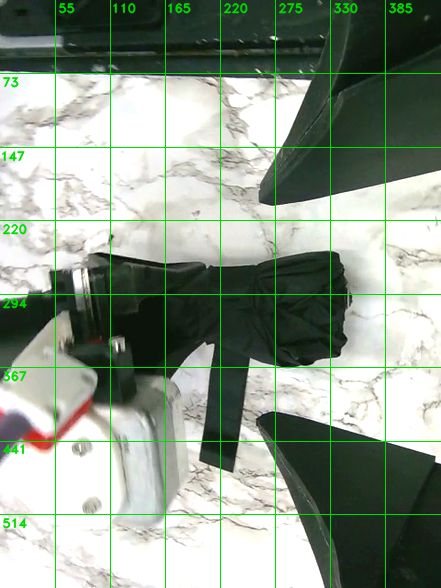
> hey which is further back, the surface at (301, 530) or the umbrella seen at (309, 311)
surface at (301, 530)
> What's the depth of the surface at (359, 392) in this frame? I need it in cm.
25.2
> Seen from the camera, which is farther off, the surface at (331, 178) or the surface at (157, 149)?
surface at (157, 149)
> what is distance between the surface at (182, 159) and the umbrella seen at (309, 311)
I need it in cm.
16.8
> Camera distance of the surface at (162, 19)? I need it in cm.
29.1
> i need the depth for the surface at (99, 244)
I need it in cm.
32.7
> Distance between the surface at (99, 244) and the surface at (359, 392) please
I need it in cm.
24.9
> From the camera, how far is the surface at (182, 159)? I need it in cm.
29.4
